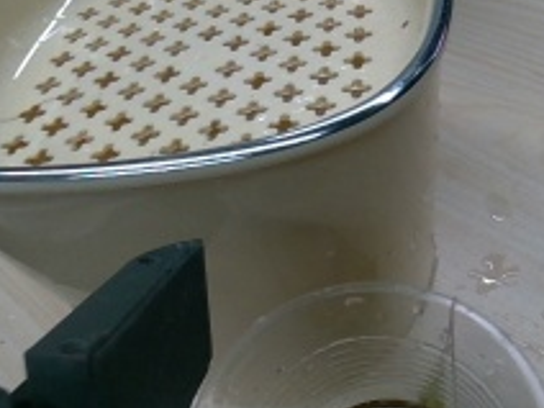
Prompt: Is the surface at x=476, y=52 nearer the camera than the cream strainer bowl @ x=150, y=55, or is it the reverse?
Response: the cream strainer bowl @ x=150, y=55

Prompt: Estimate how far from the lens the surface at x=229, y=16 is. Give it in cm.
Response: roughly 18.5 cm

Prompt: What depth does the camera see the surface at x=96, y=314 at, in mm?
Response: roughly 75 mm

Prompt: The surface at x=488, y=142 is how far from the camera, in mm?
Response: roughly 266 mm

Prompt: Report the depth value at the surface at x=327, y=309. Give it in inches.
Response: roughly 5.0 in

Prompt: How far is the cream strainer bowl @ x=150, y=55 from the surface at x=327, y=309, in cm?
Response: roughly 10.0 cm

